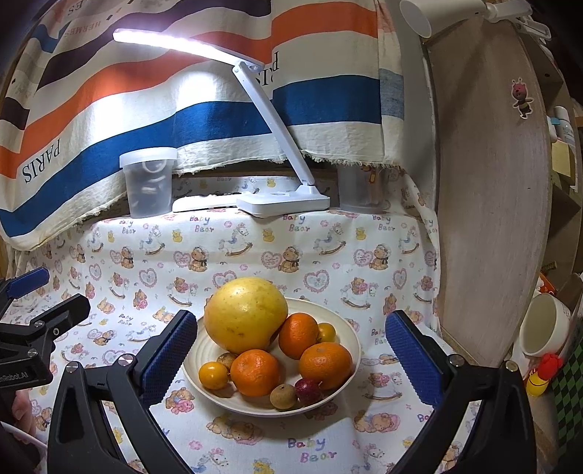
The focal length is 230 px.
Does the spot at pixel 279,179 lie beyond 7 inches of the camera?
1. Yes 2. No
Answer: 1. Yes
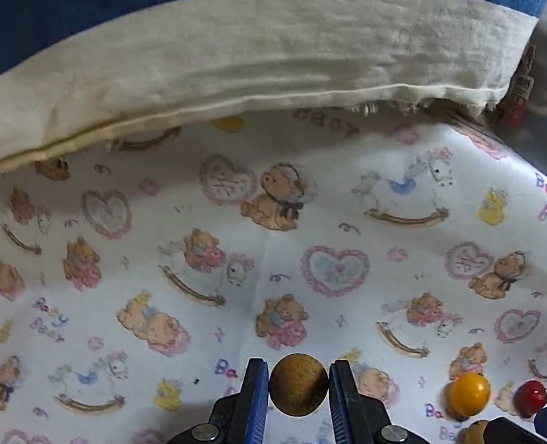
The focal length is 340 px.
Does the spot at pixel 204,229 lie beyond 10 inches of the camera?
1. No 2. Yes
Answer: 1. No
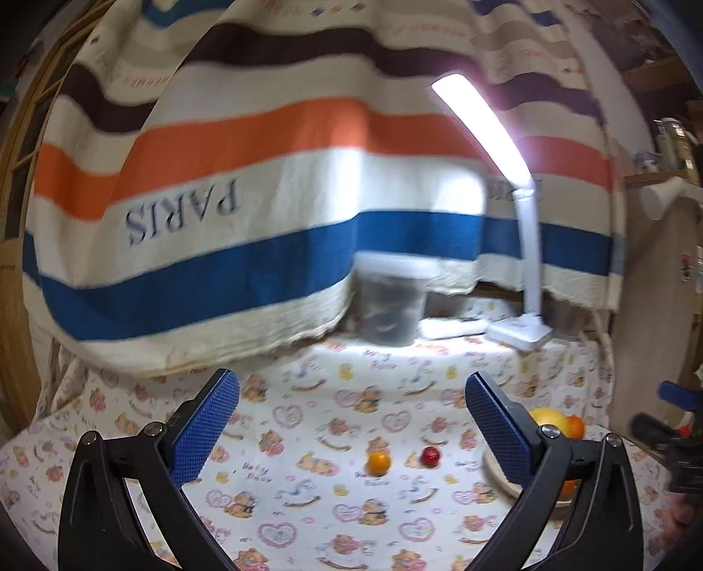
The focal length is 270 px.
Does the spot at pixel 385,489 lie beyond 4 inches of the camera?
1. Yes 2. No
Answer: 1. Yes
